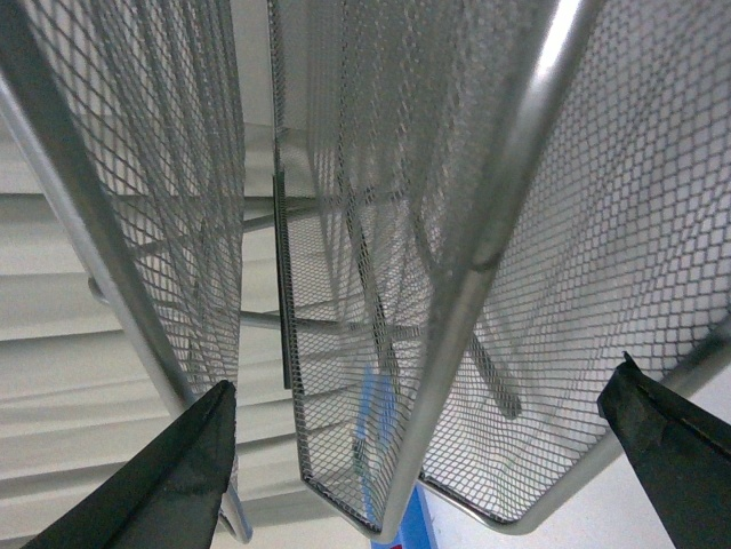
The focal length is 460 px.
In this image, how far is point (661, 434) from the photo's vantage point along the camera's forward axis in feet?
0.27

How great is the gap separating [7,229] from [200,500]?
16.29 inches

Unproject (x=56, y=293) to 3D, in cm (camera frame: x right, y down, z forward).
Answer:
(-30.9, 1.3, 45.0)

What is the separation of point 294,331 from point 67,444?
0.56 m

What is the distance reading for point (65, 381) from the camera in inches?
20.73

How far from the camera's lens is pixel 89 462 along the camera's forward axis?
0.67m

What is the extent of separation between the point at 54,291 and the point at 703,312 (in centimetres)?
52.0

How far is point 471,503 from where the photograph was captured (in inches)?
7.10

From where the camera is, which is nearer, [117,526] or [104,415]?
[117,526]

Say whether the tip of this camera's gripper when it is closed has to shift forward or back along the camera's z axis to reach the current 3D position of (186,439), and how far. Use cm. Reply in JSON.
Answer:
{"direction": "back", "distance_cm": 2.1}

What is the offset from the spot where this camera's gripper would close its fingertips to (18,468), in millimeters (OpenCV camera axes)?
(-494, 241, 531)

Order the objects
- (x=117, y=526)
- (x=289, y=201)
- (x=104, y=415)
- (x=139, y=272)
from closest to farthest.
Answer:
(x=117, y=526) → (x=139, y=272) → (x=289, y=201) → (x=104, y=415)

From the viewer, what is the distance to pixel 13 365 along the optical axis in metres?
0.49

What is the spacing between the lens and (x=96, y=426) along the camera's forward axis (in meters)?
0.62

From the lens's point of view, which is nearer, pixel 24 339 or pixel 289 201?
pixel 289 201

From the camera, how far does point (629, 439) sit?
91mm

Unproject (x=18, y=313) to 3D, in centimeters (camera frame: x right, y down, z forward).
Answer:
(-34.6, 3.4, 44.9)

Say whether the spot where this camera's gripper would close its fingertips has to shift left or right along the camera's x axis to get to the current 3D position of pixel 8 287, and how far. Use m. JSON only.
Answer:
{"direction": "left", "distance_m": 0.350}

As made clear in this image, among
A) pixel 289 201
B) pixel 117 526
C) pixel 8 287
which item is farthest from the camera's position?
pixel 8 287

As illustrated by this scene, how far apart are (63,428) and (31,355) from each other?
0.518 ft

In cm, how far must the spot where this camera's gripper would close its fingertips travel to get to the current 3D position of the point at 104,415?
63.8

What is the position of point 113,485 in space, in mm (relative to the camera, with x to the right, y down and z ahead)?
(-39, 32, 69)

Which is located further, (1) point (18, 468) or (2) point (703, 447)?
(1) point (18, 468)

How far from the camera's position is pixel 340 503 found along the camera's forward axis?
7.84 inches

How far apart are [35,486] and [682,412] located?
85.3 cm

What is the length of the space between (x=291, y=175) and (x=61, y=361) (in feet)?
1.22

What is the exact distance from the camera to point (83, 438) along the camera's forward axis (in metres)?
0.63
